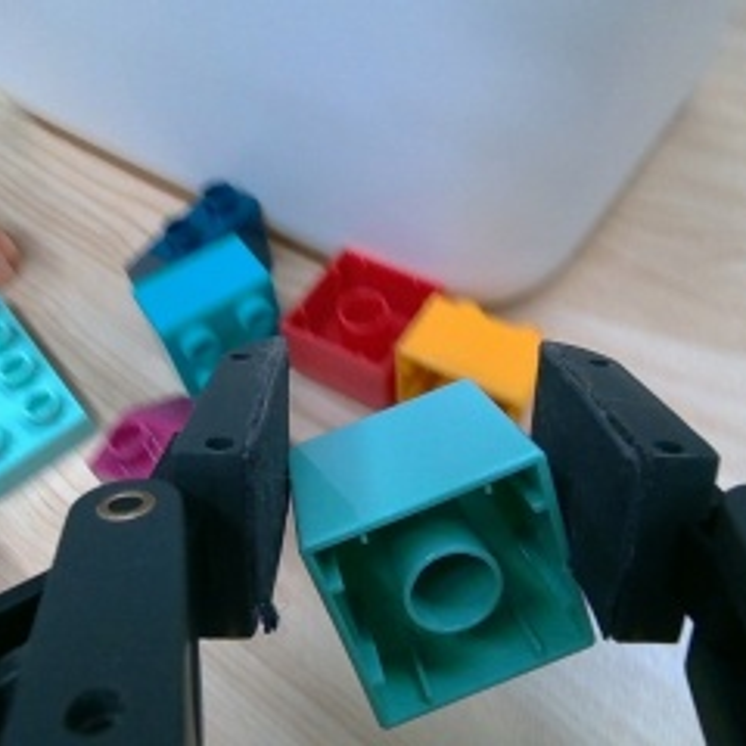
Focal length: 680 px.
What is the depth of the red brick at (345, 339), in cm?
18.3
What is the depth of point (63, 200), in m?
0.243
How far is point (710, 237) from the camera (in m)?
0.211
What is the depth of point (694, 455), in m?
0.072
